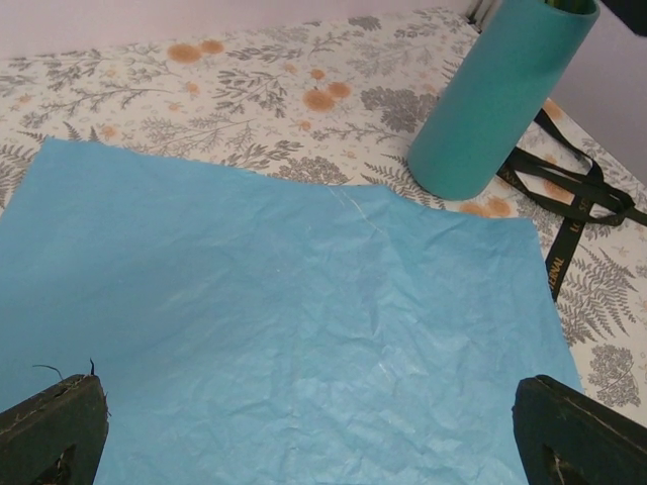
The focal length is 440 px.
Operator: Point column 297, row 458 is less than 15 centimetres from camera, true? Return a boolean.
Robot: false
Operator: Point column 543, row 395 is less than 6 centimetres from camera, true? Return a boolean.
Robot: false
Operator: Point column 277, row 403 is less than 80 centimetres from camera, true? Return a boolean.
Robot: true
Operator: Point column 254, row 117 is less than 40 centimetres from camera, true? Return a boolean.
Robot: false
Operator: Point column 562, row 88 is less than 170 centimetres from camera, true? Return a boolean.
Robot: true
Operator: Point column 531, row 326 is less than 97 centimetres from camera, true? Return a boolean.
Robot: true
